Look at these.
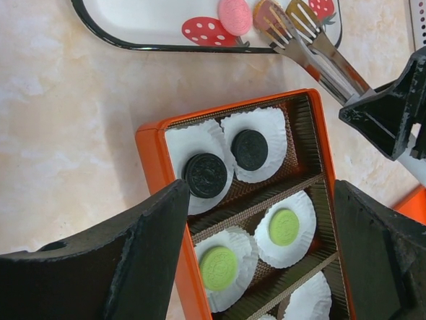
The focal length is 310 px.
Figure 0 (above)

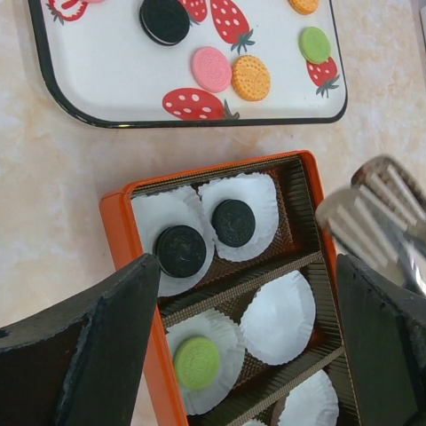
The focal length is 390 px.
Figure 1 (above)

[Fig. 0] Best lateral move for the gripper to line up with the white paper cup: right.
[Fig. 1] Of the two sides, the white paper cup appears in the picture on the right.
